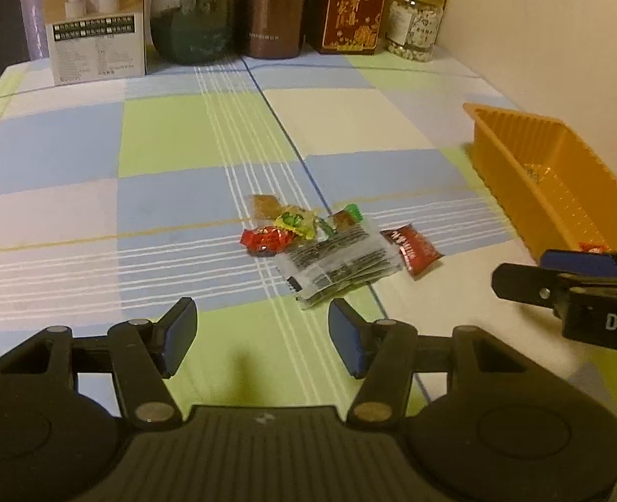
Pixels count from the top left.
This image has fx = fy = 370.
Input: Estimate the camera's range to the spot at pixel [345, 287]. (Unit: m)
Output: 0.27 metres
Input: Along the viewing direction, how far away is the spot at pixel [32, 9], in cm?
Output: 83 centimetres
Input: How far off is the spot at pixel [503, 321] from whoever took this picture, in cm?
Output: 27 centimetres
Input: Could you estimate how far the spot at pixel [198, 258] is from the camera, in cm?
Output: 26 centimetres
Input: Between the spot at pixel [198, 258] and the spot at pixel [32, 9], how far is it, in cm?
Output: 134 centimetres
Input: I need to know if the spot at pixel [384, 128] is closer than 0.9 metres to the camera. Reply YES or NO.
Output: YES
